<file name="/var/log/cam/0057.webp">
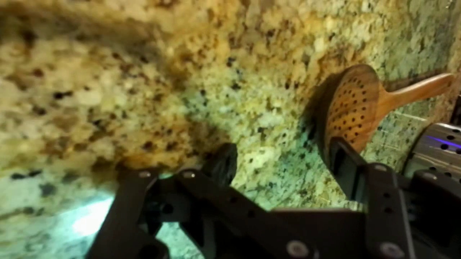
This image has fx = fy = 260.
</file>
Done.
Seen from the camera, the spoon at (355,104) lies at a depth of 208 mm.
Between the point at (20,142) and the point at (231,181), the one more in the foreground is the point at (20,142).
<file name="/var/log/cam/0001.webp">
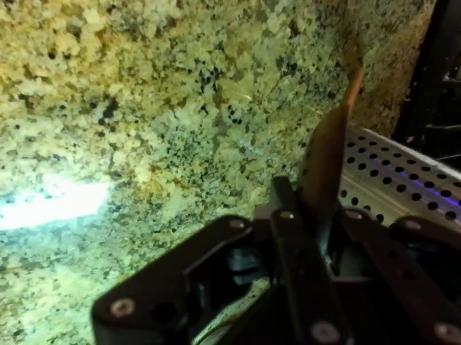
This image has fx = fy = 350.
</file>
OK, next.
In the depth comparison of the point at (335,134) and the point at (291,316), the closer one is the point at (291,316).
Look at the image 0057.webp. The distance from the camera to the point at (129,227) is 75 mm.
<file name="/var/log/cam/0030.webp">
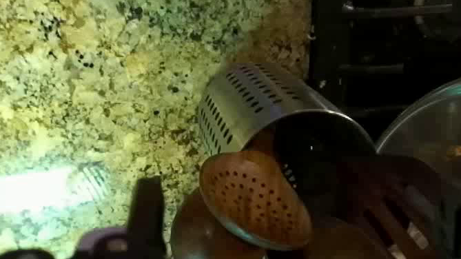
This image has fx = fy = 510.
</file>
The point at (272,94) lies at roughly 419 mm from the camera.
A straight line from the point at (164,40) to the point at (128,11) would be 45 mm long.
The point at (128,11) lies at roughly 498 mm from the camera.
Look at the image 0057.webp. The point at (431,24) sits 266 mm from the camera.
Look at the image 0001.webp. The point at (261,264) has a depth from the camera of 118 mm.
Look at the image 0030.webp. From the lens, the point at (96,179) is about 545 mm away.
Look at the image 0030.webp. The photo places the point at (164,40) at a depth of 514 mm.
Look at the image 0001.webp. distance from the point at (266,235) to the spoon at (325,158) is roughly 40 mm
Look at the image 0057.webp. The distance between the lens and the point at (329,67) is 189 mm.
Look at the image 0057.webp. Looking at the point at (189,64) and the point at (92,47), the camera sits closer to the point at (92,47).
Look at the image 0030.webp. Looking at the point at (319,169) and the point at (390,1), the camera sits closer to the point at (319,169).
